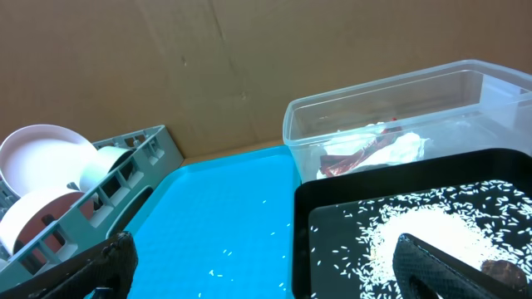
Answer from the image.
1. The black tray seen at (497, 163): left or right of the hand?
A) right B) left
A
2. gripper pushed 410 mm where it points... still short of the black tray seen at (497, 163)?
A) Yes B) No
B
